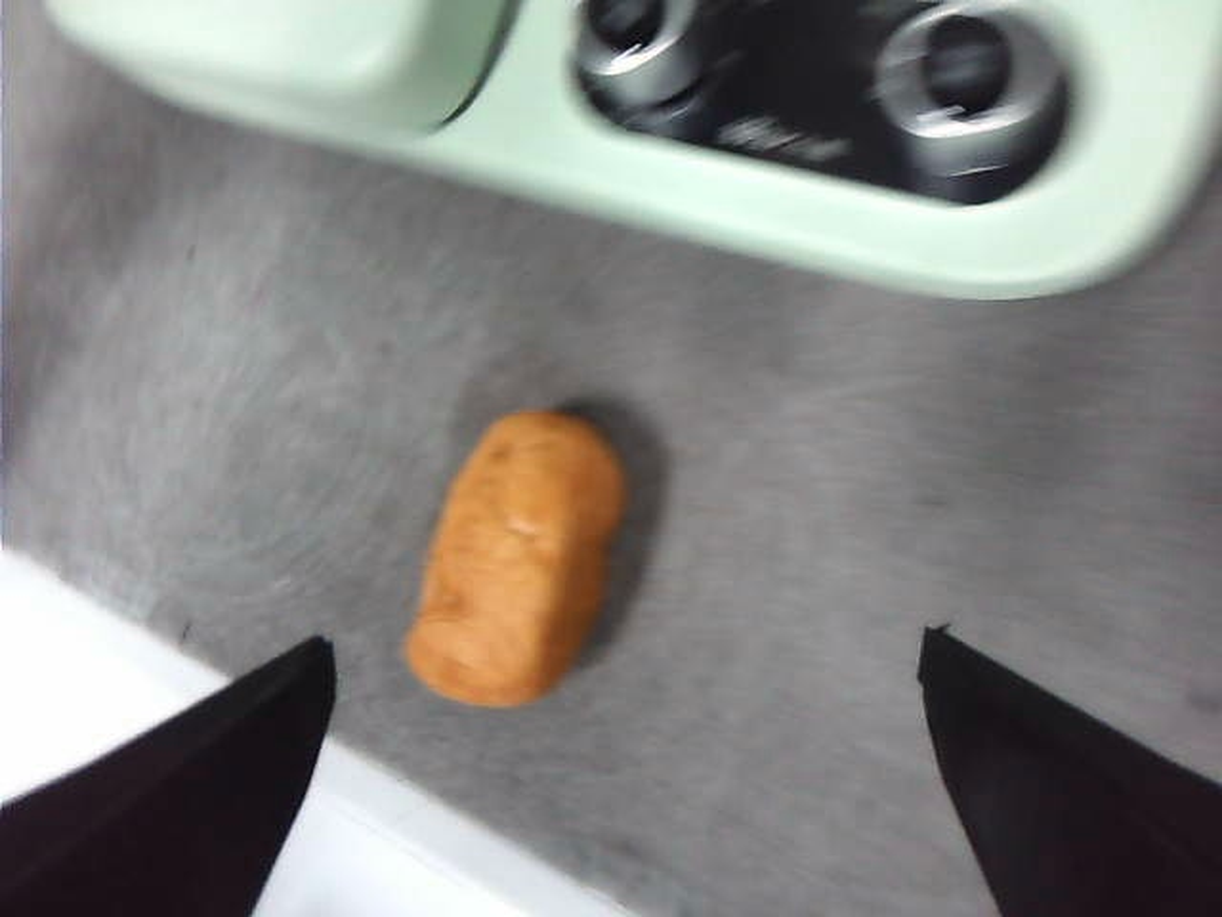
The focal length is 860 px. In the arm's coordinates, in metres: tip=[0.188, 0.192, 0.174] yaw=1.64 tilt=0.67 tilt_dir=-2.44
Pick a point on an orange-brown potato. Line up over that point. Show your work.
Orange-brown potato: at (516, 572)
Where the gripper would land: (837, 628)
Offset right in the picture ≈ -0.081 m
Offset up in the picture ≈ 0.016 m
Picture right, in the arm's axes = (cos(yaw), sin(yaw)) = (cos(1.64), sin(1.64)) = (-0.069, 0.998)
Picture up, in the arm's axes = (-sin(yaw), cos(yaw)) = (-0.998, -0.069)
Move = offset right * picture right + offset up * picture up = -0.081 * (-0.069, 0.998) + 0.016 * (-0.998, -0.069) = (-0.010, -0.082) m
New position = tip + move = (0.188, 0.192) + (-0.010, -0.082) = (0.178, 0.110) m
Distance to move = sqrt((-0.010)^2 + (-0.082)^2) = 0.083 m
Lined up to begin with (within 0.02 m)? 0.083 >= 0.02, so no
